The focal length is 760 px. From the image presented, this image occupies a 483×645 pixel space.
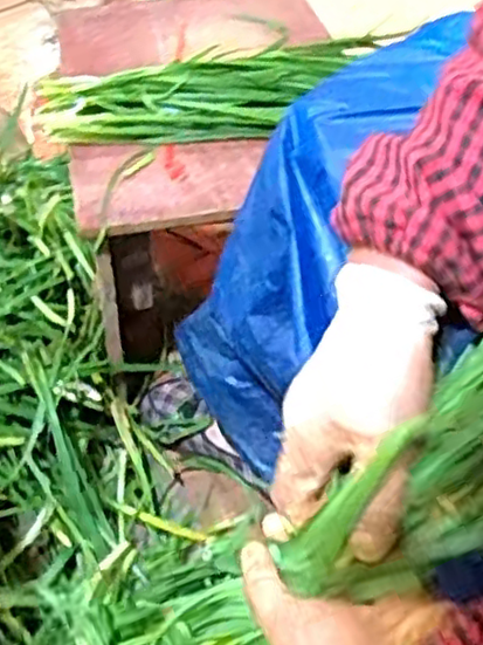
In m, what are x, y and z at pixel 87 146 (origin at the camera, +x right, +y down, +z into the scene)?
(-0.146, -0.166, 0.694)

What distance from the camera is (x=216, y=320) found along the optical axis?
657mm

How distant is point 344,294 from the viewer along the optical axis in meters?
0.410

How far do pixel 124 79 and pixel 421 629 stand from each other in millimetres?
537

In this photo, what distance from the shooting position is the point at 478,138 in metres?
0.364

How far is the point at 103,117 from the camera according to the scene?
0.691 metres

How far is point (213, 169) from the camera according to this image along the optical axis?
69.1 cm

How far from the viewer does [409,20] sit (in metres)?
1.594

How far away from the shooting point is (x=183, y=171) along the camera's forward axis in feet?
2.236

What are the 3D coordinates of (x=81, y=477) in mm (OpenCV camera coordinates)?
(-157, 146, 760)

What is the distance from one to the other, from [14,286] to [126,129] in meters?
0.185

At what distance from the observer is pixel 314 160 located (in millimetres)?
512

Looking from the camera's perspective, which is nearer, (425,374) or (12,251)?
(425,374)

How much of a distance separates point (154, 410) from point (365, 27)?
1.126 meters

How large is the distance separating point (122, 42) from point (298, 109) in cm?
40.9

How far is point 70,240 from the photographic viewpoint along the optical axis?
749mm

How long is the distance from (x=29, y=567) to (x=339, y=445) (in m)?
0.440

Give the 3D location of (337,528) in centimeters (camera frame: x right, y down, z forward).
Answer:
(4.7, 10.1, 40.6)

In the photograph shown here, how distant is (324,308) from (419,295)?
0.500ft
